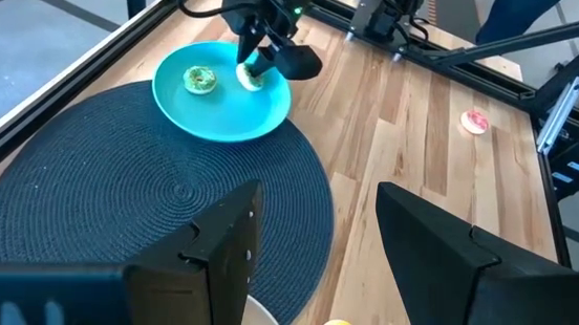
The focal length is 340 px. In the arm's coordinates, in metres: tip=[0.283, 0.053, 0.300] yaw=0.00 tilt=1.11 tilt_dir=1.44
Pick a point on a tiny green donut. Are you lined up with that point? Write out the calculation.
Tiny green donut: pixel (200, 80)
Going straight down, the gripper lands: below the picture
Error right in the picture ≈ -0.091 m
Error up in the picture ≈ 0.353 m
Picture right, in the arm's axes = (cos(yaw), sin(yaw)) = (cos(0.00), sin(0.00)) = (1.000, 0.000)
Picture up, in the arm's axes = (-sin(yaw), cos(yaw)) = (0.000, 1.000)
Move = error right × picture right + error up × picture up = -0.091 × (1.000, 0.000) + 0.353 × (0.000, 1.000) = (-0.091, 0.353) m
Goal = tip + move = (0.283, 0.053) + (-0.091, 0.353) = (0.192, 0.406) m
Length of the move = √((-0.091)² + 0.353²) = 0.365 m
Lined up (within 0.02 m)? 0.365 ≥ 0.02, so no
